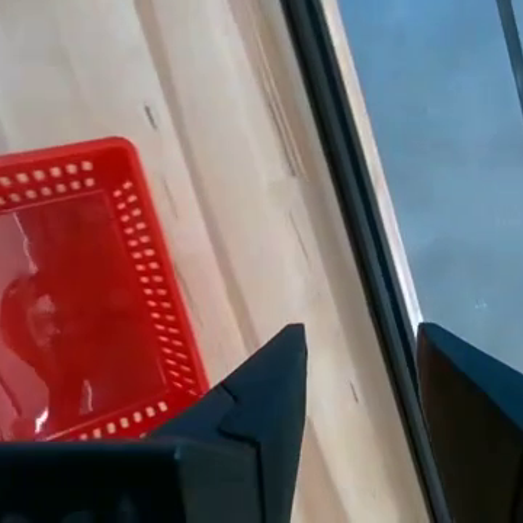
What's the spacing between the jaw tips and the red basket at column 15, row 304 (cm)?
22.3 centimetres
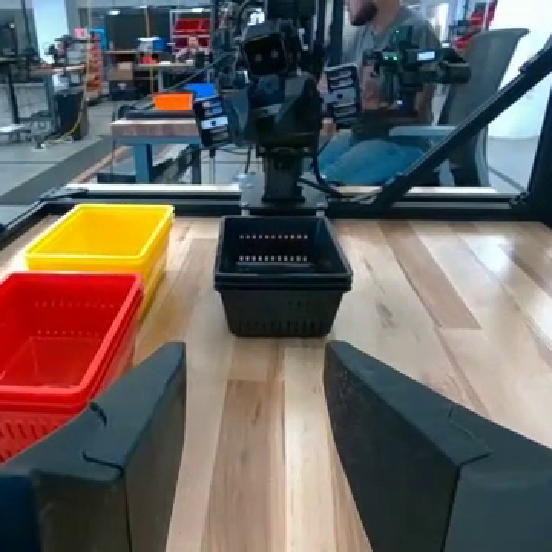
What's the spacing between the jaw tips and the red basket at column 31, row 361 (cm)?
32.7 centimetres
